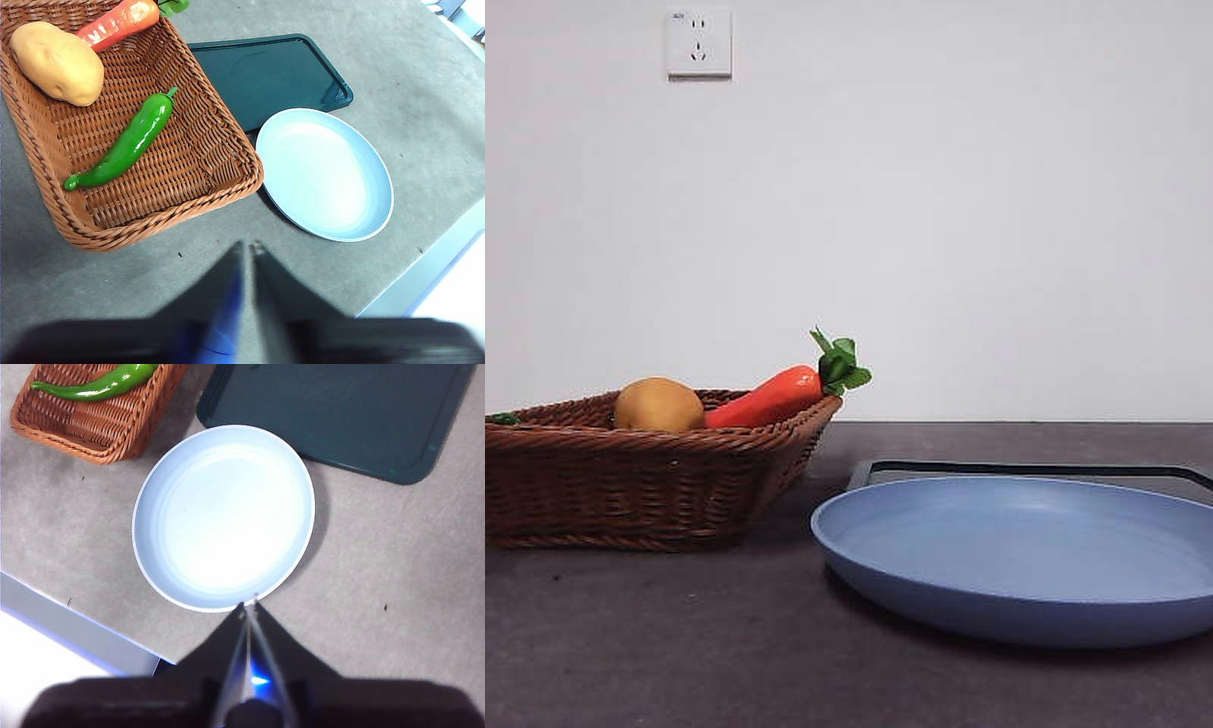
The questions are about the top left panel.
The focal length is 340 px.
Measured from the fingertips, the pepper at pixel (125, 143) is 26.2 centimetres away.
